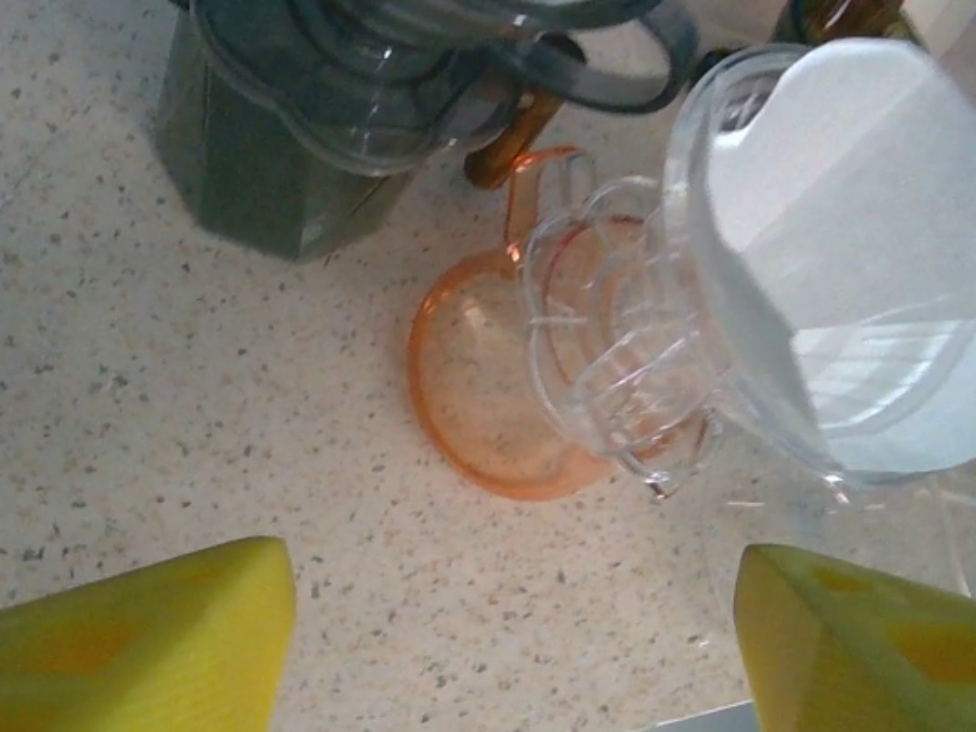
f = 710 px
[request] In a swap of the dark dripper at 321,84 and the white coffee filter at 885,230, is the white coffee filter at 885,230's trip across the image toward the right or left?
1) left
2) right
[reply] 1
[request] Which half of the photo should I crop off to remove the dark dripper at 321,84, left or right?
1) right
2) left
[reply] 2
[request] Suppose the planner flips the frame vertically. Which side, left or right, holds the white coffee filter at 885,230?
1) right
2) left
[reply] 1
